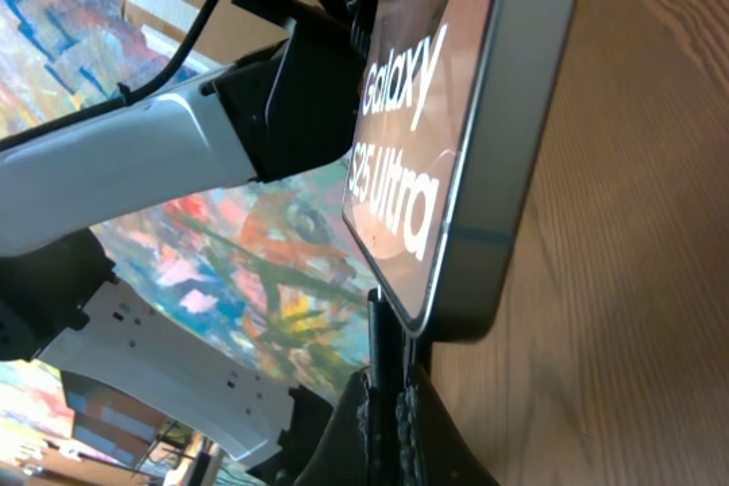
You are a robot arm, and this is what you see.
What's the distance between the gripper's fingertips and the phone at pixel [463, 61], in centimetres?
Looks like 7 centimetres.
